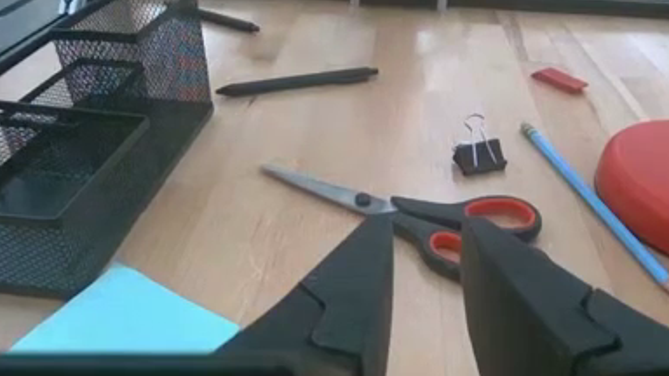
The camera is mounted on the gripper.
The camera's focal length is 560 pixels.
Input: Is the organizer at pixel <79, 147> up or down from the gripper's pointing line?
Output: down
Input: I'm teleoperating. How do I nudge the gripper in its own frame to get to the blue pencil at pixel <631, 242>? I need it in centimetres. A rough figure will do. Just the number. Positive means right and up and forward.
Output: 14, -10, 19
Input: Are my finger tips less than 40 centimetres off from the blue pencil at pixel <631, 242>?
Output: yes
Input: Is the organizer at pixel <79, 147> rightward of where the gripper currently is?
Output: no
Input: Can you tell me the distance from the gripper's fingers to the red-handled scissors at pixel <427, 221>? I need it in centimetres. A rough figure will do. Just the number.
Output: 22
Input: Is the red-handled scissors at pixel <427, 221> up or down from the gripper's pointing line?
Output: down
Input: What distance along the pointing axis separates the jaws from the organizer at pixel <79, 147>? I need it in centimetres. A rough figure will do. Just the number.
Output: 22
